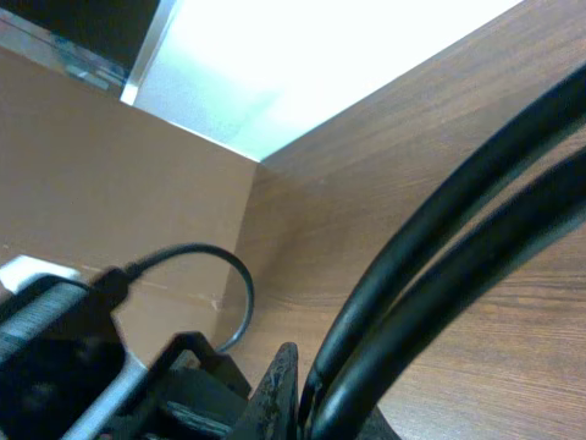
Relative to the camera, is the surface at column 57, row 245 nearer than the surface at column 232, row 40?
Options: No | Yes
No
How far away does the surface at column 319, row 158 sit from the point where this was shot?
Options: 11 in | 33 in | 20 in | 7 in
33 in
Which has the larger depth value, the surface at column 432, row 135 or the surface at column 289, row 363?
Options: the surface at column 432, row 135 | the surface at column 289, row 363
the surface at column 432, row 135
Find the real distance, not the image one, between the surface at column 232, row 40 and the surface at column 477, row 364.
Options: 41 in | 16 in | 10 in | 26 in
26 in
